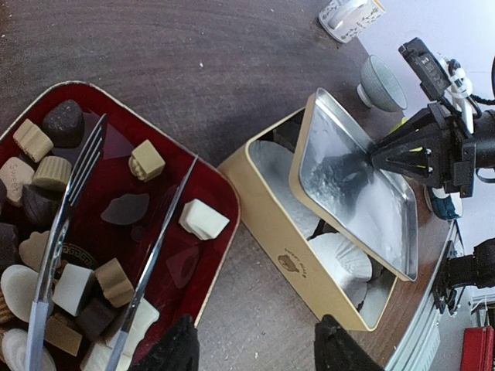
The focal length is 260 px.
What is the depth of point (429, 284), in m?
0.381
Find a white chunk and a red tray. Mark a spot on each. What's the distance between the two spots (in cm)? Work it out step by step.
White chunk: pixel (202, 220), depth ≈ 16.1 cm
Red tray: pixel (188, 266), depth ≈ 17.1 cm
Gap in the image plane ≈ 3.6 cm
Depth gap = 17.1 - 16.1 = 1.0 cm
Straight-line distance = √(gap in the image plane² + depth gap²) = √(3.6² + 1.0²) = 3.7 cm
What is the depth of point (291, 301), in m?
0.211
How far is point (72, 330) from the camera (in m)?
0.103
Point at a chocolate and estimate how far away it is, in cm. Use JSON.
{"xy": [63, 125], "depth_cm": 13.2}
